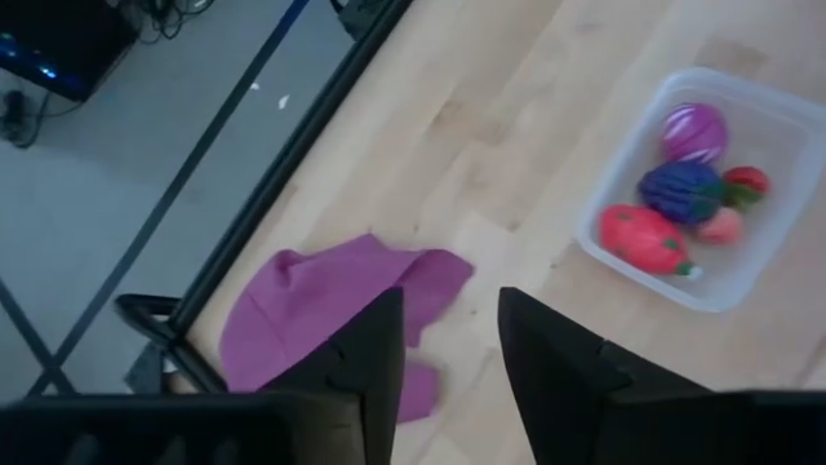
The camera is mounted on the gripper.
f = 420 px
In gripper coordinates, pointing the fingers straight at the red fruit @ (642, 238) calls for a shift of 16.3 centimetres right and 5.5 centimetres down.
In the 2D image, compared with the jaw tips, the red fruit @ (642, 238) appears higher.
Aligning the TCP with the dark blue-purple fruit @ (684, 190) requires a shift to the right.
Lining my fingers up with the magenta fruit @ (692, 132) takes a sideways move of 20.6 centimetres right.
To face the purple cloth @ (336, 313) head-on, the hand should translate 8.9 centimetres left and 15.2 centimetres down.
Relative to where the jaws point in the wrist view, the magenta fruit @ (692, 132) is 2.2 centimetres up.
